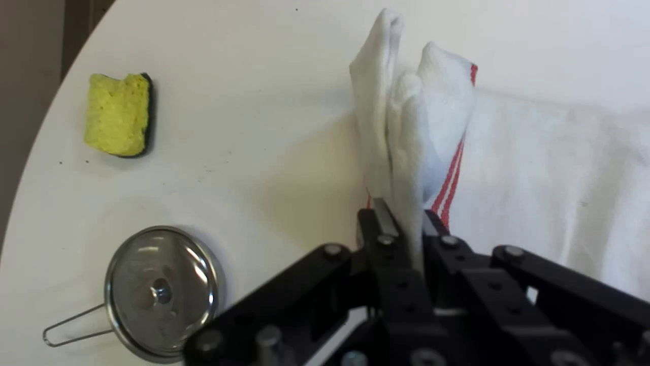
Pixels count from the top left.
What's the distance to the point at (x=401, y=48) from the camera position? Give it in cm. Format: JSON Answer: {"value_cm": 27.4}
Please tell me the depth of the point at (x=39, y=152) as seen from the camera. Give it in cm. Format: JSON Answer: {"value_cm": 35.4}
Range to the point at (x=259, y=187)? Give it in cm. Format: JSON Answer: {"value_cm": 29.5}
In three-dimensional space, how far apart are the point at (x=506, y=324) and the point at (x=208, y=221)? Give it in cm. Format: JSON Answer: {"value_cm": 25.9}
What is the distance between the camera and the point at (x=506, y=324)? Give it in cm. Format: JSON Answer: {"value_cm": 8.5}
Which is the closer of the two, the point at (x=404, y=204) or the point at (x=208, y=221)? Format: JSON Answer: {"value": "point at (x=404, y=204)"}
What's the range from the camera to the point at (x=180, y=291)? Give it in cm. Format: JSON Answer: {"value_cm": 27.5}
